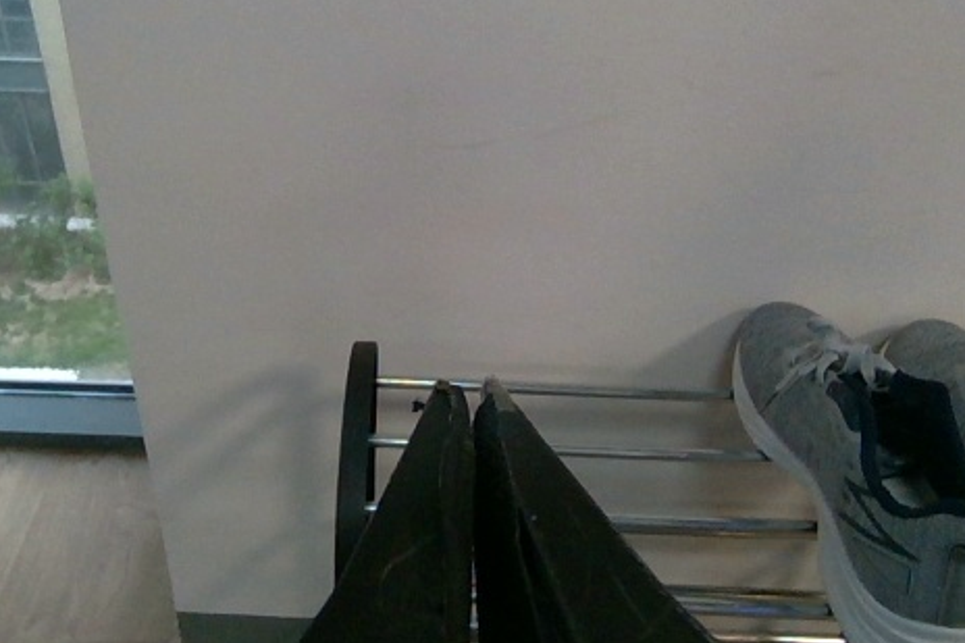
(1) To get my fingers lined up with the grey knit sneaker at <911, 537>, which way and how far do I move sideways? Use centimeters.
Solution: 24.7 right
(2) Give me the range from the camera to the grey knit sneaker at <911, 537>. Use centimeters. Just the number.
Solution: 40.3
(3) vertical distance from gripper axis to the grey knit sneaker at <911, 537> (tool frame)? Use centimeters.
Solution: 26.3 down
